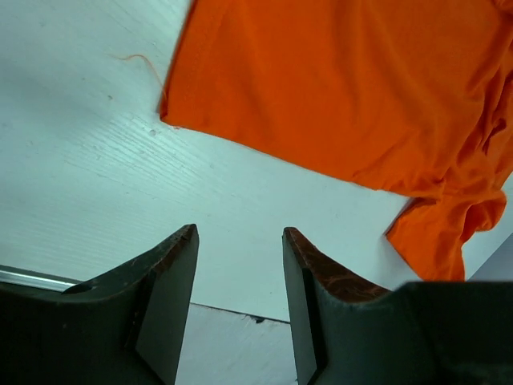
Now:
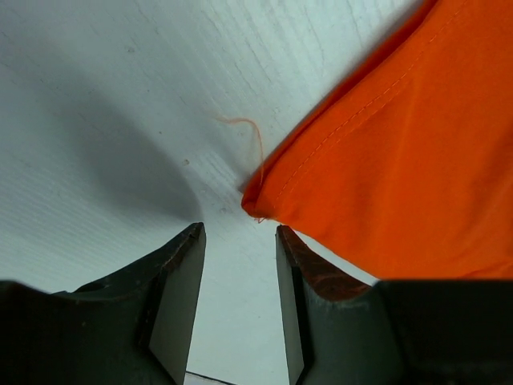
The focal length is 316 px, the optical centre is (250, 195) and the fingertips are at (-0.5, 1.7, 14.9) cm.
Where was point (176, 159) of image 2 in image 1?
[102, 97]
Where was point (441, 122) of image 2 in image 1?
[275, 20]
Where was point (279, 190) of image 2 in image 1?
[183, 102]
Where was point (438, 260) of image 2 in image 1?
[349, 141]
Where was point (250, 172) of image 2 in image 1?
[157, 95]
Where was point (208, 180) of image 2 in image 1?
[132, 109]
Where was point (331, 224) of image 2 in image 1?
[238, 124]
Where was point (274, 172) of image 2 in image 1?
[172, 89]
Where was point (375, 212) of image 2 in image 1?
[267, 105]
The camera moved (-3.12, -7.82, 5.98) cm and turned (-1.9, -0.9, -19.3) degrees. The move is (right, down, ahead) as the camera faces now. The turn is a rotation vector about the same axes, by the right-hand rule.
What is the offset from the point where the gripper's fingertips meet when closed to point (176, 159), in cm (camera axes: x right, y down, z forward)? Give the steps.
Same point in image 1: (102, 97)
Lens distortion: small
Corrected for the turn = (102, 97) rotated by (1.9, 0.9, 19.3) degrees = (149, 43)
Disparity in y = 43 - 159 = -116 px
Pixels from centre = 43 - 195 = -152 px
Depth = (focal length · move down - pixels from centre · move ahead) / disparity = (316 · (-7.82) - (-152) · 5.98) / (-116) = (-2471.12 - (-908.96)) / (-116) = -1562.16 / (-116) = 13.5 cm
Right of the camera = (x - centre x) · depth / focal length = (176 - 250) · 13.5 / 316 = -3.2 cm
Down from the camera = (y - centre y) · depth / focal length = (159 - 195) · 13.5 / 316 = -1.5 cm
Offset = (right, down, depth) - fingertips = (-3.2, -1.5, 13.5) - (-0.5, 1.7, 14.9) = (-2.7, -3.2, -1.4) cm
Would closing now pinch that exact spot? no
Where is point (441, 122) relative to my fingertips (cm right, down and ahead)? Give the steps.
Same point in image 1: (275, 20)
Lens distortion: small
Corrected for the turn = (275, 20) rotated by (1.9, 0.9, 19.3) degrees = (340, 25)
Disparity in x = 340 - 441 = -101 px
Pixels from centre = 340 - 250 = 90 px
Depth = (focal length · move right - pixels from centre · move ahead) / disparity = (316 · (-3.12) - 90 · 5.98) / (-101) = (-985.92 - 538.2) / (-101) = -1524.12 / (-101) = 15.1 cm
Right of the camera = (x - centre x) · depth / focal length = (441 - 250) · 15.1 / 316 = 9.1 cm
Down from the camera = (y - centre y) · depth / focal length = (122 - 195) · 15.1 / 316 = -3.5 cm
Offset = (right, down, depth) - fingertips = (9.1, -3.5, 15.1) - (-0.5, 1.7, 14.9) = (9.6, -5.2, 0.2) cm
Would closing now pinch that exact spot? no
